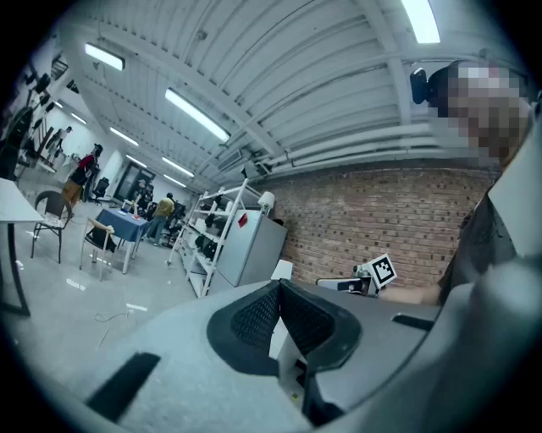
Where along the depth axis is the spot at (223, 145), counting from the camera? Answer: Approximately 1.97 m.
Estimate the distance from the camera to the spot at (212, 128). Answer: Approximately 1.63 m.
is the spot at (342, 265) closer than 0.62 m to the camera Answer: No.
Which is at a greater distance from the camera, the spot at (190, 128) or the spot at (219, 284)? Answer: The spot at (190, 128).
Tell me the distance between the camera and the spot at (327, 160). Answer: Approximately 1.62 m.
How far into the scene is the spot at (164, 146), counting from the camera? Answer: Approximately 3.09 m.
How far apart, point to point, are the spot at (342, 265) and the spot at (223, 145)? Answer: Approximately 2.50 m.
